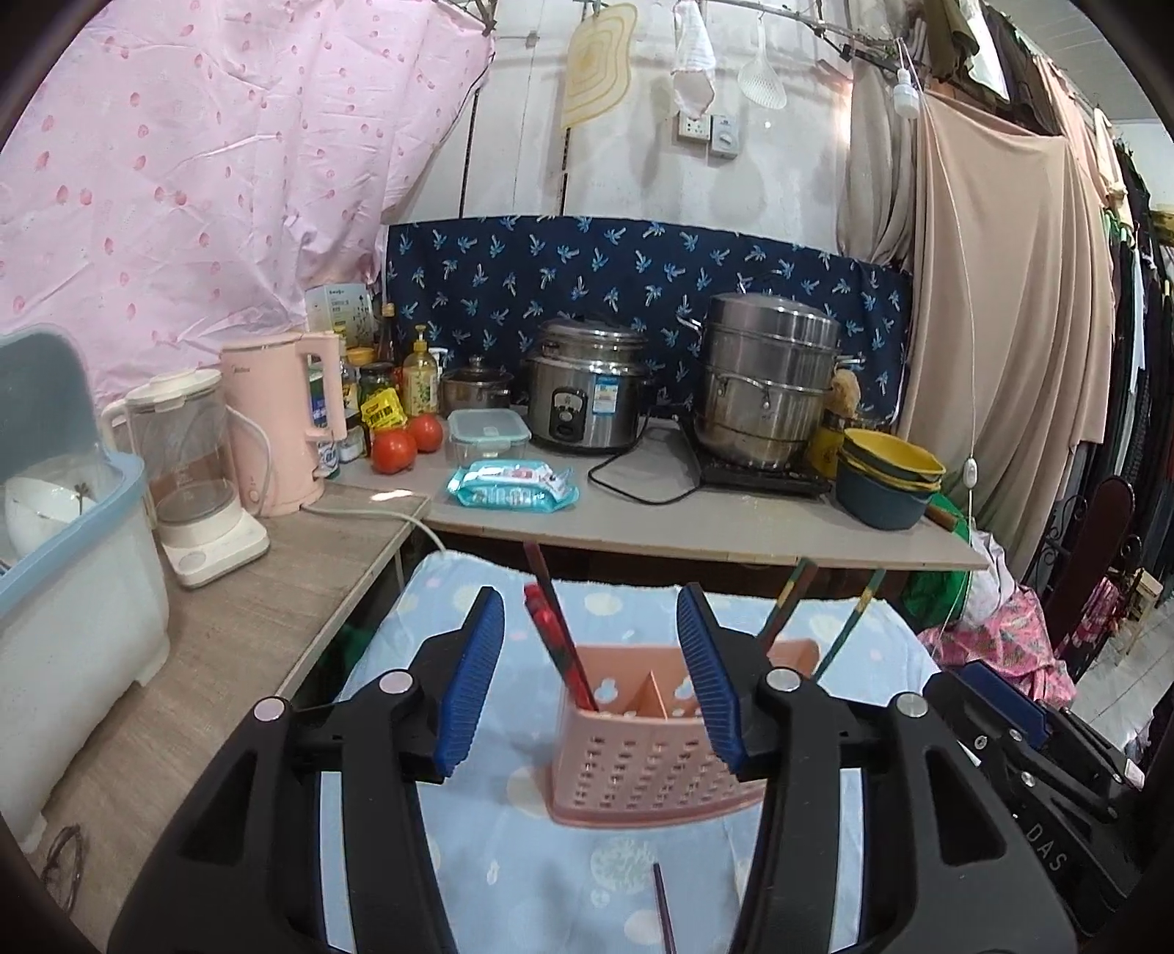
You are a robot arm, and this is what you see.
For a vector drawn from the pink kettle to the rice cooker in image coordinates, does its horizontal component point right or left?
right
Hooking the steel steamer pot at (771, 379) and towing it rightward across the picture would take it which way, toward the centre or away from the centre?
away from the centre
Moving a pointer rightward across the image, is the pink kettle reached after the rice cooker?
no
